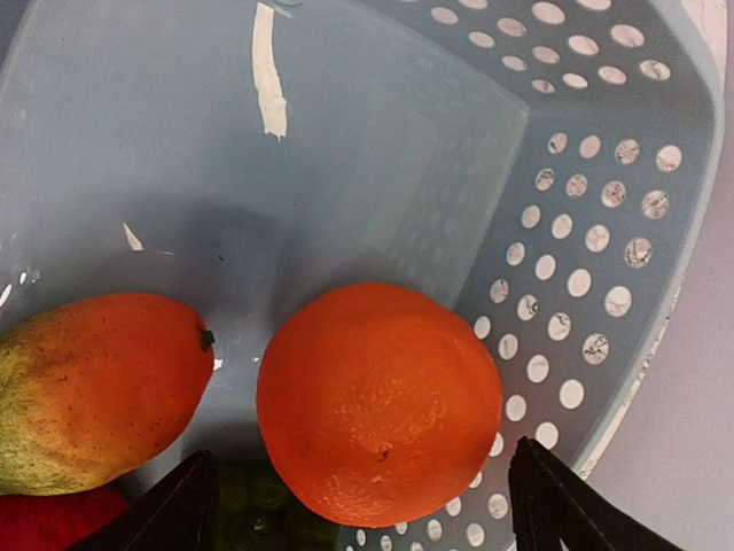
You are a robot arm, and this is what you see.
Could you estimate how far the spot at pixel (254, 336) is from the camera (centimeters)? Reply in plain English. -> It's about 13.9 cm away.
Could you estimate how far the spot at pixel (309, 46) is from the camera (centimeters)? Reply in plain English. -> It's about 11.4 cm away.
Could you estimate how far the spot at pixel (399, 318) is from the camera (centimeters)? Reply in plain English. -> It's about 9.9 cm away.
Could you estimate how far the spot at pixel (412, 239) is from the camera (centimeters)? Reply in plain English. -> It's about 14.6 cm away.
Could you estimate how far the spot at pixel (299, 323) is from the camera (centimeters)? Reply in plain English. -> It's about 10.9 cm away.
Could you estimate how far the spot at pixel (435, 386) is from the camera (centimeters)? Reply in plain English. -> It's about 9.2 cm away.
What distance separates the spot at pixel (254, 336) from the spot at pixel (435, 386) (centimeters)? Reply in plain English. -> Estimated: 7.4 cm.
